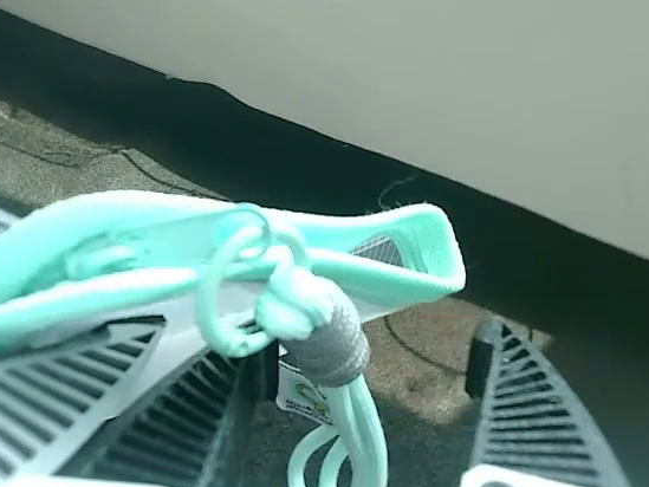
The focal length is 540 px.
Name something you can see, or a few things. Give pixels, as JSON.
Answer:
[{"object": "pull cord", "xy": [337, 471]}, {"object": "slider ring", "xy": [237, 273]}]

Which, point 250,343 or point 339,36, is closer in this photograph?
point 250,343

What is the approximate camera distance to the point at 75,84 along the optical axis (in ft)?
1.63

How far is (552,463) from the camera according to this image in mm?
84

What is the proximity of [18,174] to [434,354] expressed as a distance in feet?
1.11

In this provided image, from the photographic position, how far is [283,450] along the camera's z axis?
298 millimetres

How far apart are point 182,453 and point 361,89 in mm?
358

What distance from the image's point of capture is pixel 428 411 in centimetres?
31.3

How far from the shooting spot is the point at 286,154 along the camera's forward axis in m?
0.47

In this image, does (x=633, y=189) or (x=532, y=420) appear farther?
(x=633, y=189)

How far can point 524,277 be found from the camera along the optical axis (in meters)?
0.40

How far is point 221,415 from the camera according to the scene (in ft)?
0.32

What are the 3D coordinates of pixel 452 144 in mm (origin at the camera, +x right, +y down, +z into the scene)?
(95, -74, 405)

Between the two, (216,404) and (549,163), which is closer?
(216,404)

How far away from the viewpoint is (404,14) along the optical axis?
35.4cm

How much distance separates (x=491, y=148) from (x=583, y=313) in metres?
0.13

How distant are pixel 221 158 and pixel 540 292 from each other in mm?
271

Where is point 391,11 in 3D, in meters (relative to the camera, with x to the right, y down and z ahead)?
(0.044, -0.153, 0.355)
